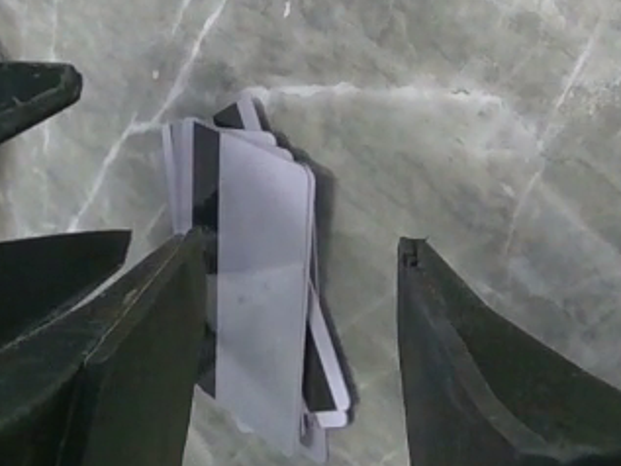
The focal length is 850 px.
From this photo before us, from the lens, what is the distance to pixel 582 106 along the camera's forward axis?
0.15 meters

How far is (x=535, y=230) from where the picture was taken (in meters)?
0.17

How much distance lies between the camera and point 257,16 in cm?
21.8

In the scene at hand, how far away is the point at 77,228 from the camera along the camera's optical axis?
1.076 ft

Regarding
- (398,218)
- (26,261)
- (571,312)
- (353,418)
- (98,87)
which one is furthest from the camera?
(98,87)

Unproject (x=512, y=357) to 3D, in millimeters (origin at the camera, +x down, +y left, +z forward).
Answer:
(13, -21, 92)

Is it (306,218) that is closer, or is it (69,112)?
(306,218)

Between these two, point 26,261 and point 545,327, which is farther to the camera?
point 26,261

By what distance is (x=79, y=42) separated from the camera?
0.29 meters

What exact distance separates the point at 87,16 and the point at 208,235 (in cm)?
9.5

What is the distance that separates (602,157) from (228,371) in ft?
0.46

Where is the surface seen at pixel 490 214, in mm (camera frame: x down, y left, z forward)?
(-4, -38, 177)

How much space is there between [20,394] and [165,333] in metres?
0.04

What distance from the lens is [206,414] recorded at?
11.28 inches

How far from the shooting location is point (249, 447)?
0.27 m

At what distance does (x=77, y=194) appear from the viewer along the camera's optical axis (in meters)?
0.32

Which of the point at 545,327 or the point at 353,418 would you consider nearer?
the point at 545,327

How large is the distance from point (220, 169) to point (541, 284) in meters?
0.10

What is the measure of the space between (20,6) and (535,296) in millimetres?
239

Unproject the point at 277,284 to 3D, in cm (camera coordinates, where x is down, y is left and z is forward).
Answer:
(1.3, 0.9, 22.9)

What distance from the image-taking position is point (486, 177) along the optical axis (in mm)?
175

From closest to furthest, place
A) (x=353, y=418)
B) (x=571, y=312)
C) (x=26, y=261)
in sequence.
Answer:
(x=571, y=312)
(x=353, y=418)
(x=26, y=261)
